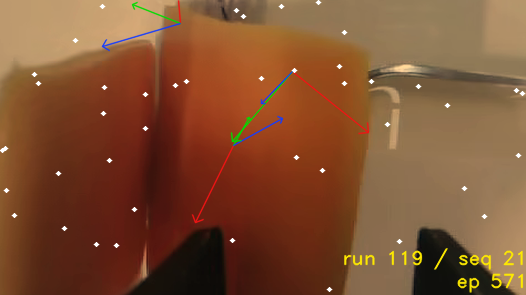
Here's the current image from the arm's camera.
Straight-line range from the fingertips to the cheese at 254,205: 0.019 m.
